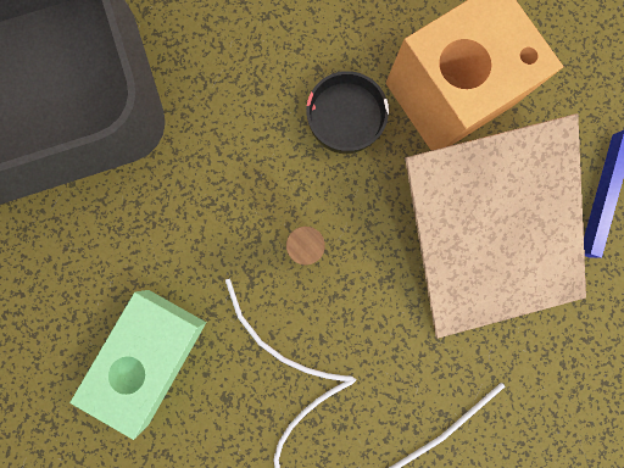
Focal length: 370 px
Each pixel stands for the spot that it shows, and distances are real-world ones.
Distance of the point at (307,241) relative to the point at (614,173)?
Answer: approximately 27.2 cm
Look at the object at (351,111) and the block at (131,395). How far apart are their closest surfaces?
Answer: approximately 18.0 cm
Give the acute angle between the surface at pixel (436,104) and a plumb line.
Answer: approximately 0 deg
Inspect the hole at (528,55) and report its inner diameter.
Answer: approximately 1.3 cm
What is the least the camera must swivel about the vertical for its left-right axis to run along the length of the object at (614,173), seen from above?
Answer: approximately 71 deg
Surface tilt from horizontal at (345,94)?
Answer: approximately 0 deg
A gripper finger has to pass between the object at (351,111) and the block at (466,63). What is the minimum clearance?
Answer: approximately 1.3 cm
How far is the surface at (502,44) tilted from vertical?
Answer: approximately 90 deg
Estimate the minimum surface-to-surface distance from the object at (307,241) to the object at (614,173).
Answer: approximately 22.3 cm
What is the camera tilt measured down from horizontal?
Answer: approximately 85 deg
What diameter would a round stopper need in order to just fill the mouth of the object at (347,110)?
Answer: approximately 6.4 cm
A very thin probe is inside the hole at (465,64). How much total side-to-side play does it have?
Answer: approximately 3.8 cm
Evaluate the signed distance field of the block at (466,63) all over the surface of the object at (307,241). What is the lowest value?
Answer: approximately 12.7 cm
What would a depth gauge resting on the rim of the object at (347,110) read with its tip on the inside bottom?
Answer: approximately 1.3 cm
